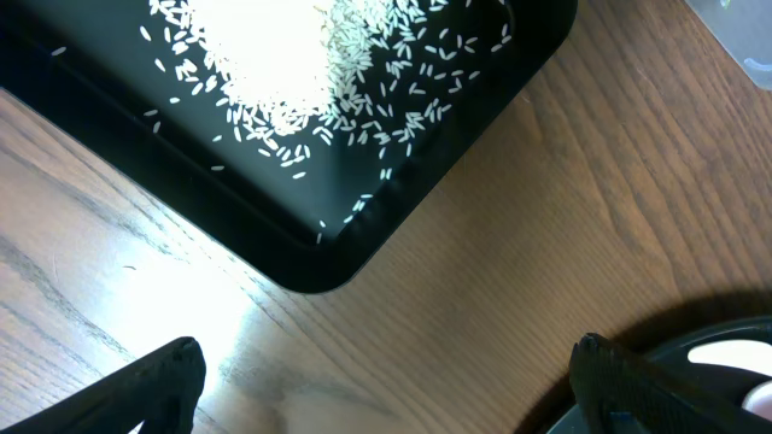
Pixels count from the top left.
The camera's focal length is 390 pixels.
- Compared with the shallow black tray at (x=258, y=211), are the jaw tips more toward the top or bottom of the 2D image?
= bottom
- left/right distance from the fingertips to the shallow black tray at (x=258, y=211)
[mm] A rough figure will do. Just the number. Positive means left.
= 67
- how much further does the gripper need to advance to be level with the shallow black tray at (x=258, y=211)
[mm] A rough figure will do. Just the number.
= 113
